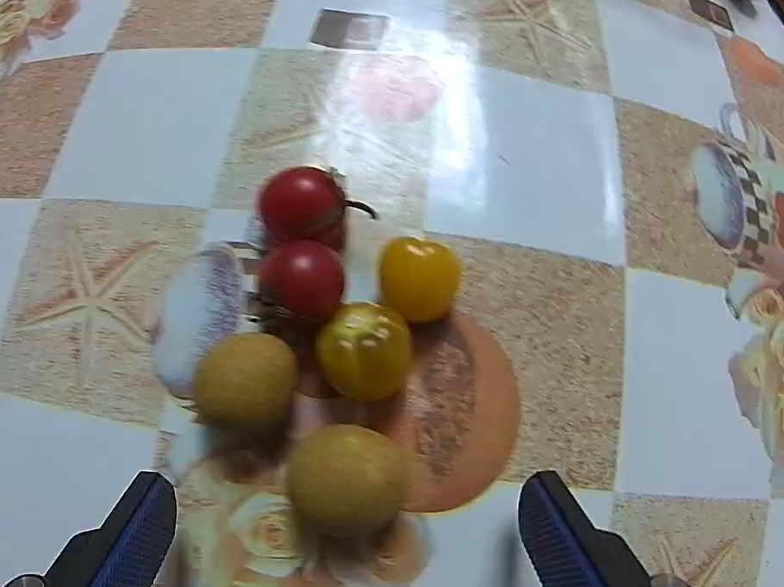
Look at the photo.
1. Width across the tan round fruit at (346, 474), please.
About 2.8 centimetres.
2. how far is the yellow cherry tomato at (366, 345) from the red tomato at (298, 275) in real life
About 2.3 centimetres.
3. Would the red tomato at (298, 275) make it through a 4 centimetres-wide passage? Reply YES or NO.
YES.
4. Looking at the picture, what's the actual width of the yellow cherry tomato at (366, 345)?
About 2.3 centimetres.
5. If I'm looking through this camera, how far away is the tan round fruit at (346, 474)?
About 11.5 centimetres.
